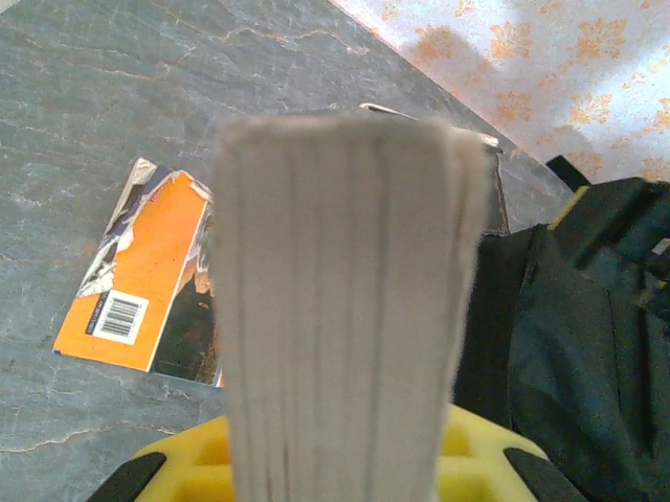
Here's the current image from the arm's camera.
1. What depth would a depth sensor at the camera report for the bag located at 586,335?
0.360 m
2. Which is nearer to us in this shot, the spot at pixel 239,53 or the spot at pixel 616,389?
the spot at pixel 616,389
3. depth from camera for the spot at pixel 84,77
0.360 m
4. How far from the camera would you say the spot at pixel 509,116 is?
0.584 m
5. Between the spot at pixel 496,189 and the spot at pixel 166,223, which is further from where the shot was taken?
the spot at pixel 496,189
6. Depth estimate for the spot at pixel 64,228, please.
0.315 m
